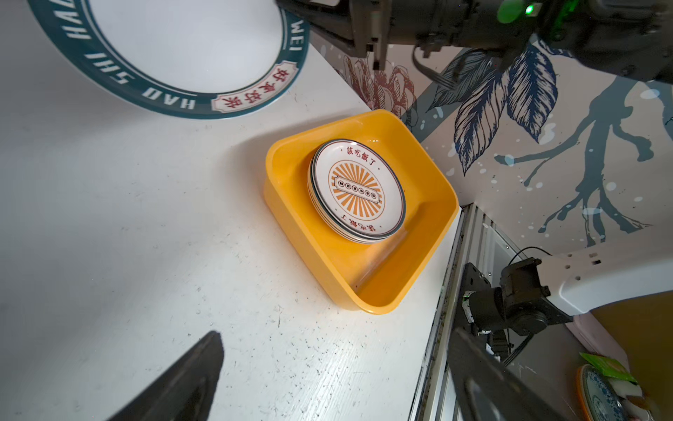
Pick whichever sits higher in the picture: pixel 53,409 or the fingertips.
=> The fingertips
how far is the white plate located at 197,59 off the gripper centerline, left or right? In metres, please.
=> 0.104 m left
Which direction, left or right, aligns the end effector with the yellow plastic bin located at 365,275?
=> Right
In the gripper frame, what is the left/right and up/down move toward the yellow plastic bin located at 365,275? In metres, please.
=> 0.052 m right; 0.170 m down
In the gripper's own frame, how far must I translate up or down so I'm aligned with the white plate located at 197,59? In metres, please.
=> 0.100 m up
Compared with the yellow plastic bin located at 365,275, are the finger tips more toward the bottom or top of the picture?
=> Bottom
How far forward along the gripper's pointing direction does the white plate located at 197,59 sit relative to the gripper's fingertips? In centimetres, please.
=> 15.2 cm
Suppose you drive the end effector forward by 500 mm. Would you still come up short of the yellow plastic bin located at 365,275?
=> No
